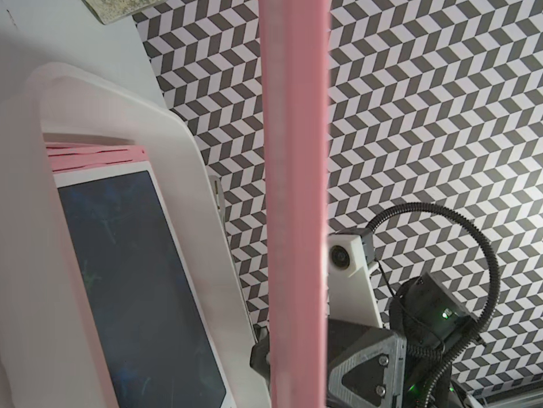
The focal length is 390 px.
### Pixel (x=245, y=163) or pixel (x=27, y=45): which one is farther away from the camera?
pixel (x=245, y=163)

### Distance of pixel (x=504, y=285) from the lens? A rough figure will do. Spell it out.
seventy-three centimetres

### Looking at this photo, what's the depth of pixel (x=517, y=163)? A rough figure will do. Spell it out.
sixty-five centimetres

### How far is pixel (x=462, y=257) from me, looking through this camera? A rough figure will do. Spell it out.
seventy-one centimetres

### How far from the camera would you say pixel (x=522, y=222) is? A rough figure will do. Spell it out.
sixty-eight centimetres

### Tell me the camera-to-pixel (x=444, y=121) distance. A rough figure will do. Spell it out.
sixty-three centimetres

